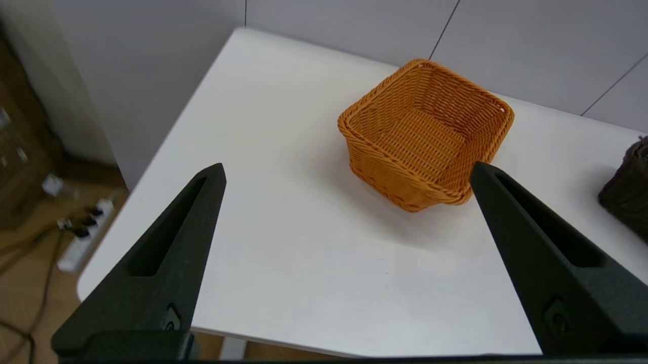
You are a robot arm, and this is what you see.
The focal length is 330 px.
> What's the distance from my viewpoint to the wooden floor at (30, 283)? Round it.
The depth is 0.93 m.
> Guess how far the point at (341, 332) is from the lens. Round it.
Maybe 0.34 m.
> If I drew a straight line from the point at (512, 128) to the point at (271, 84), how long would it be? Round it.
0.49 m or so.
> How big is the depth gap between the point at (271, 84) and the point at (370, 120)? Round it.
Close to 0.08 m.
